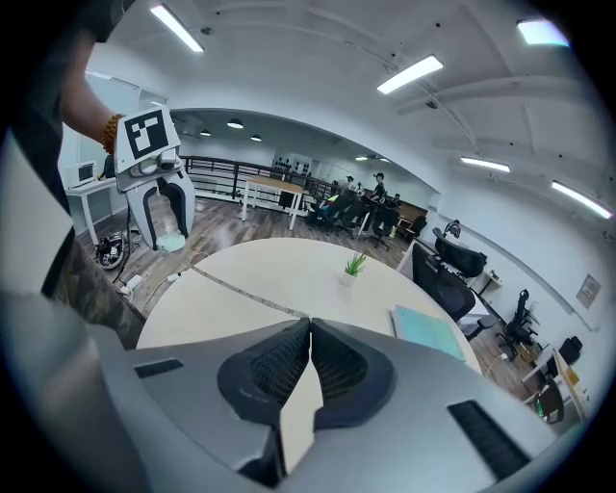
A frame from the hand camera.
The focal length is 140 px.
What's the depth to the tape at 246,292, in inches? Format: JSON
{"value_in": 13.6}
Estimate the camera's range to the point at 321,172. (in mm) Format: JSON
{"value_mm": 4419}
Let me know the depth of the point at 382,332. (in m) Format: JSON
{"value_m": 0.342}
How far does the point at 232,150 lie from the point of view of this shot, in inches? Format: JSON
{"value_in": 141.1}
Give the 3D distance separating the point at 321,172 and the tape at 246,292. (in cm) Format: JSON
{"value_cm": 484.9}
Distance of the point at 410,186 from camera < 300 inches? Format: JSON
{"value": true}
